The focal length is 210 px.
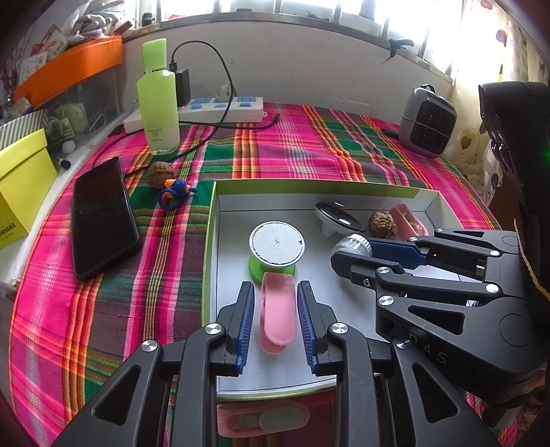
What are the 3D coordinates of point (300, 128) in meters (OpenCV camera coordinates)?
(0.041, -0.155, 0.322)

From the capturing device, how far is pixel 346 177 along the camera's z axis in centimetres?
24.0

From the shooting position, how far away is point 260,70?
407 mm

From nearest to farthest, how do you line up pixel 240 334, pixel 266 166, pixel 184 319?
pixel 240 334 < pixel 184 319 < pixel 266 166

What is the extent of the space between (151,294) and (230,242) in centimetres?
7.3

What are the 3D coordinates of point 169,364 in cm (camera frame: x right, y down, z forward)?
(-4.0, 5.2, 6.0)

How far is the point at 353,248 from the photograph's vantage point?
14.0cm

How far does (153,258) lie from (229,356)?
116mm

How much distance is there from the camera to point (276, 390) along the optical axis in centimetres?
9.7

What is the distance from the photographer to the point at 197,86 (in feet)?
1.35

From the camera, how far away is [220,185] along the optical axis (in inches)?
6.36

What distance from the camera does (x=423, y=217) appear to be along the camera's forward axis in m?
0.21

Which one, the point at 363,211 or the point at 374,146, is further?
the point at 374,146

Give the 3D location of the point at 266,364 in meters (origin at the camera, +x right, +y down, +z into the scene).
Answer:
(-0.005, 0.084, 0.108)

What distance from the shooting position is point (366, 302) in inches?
5.49

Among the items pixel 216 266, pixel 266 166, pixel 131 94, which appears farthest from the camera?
pixel 131 94

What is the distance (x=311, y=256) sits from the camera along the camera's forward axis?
16.1 centimetres

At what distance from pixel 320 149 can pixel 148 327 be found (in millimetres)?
279

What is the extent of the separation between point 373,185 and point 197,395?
0.19 metres

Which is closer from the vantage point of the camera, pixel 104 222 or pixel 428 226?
pixel 104 222

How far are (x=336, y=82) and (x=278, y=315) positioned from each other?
21.51 inches

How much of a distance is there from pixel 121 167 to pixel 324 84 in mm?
481
